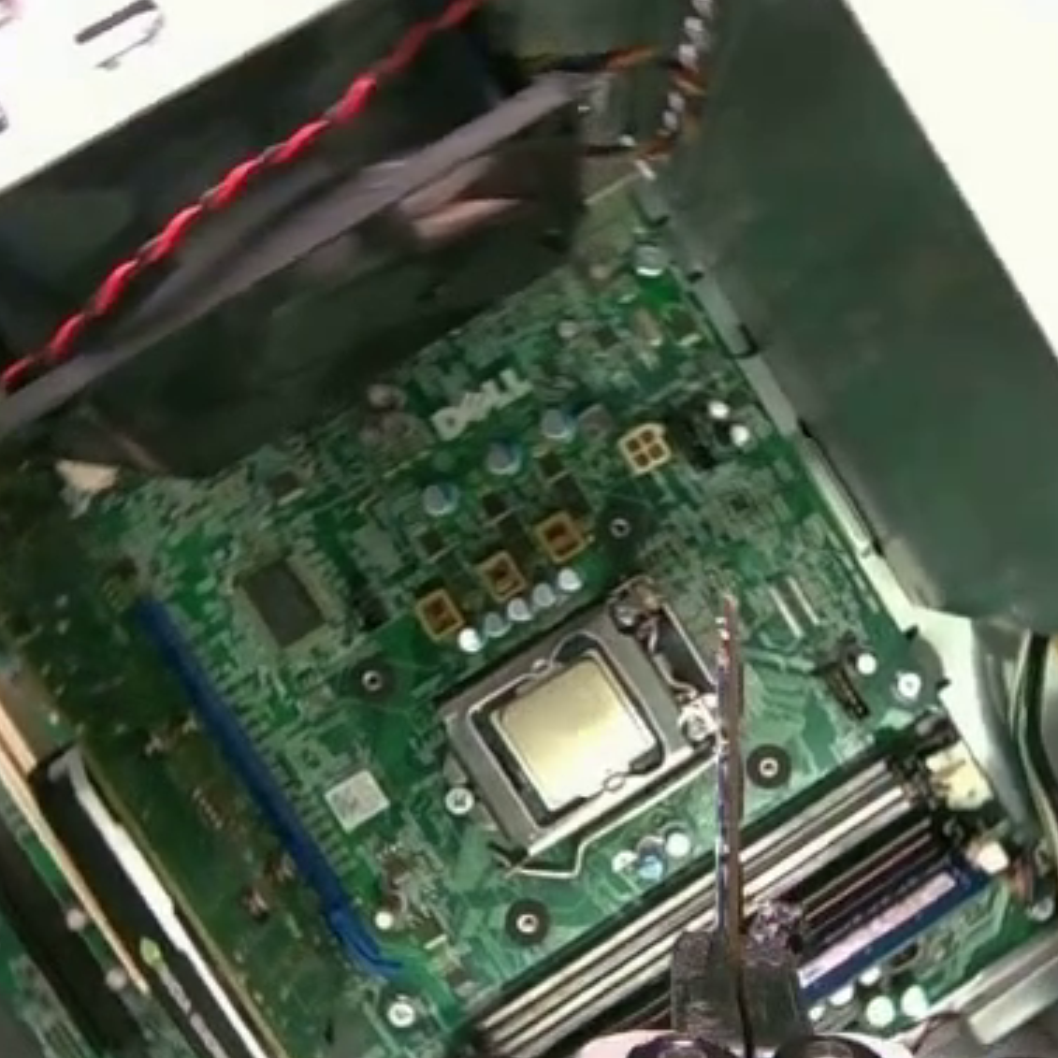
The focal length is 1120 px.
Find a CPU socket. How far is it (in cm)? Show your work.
Location: (596, 711)
Edges: (474, 791), (695, 652)
Span in pixels = sqrt((695 - 474)^2 + (791 - 652)^2) = 261 px
Real span ≈ 6.7 cm
Distance = focal length * real span / span in pixels = 1120 * 6.7 / 261 = 28.8 cm
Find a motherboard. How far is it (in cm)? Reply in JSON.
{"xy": [326, 731], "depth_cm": 28.6}
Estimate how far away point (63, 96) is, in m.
0.129
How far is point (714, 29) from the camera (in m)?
0.201
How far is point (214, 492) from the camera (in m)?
0.283
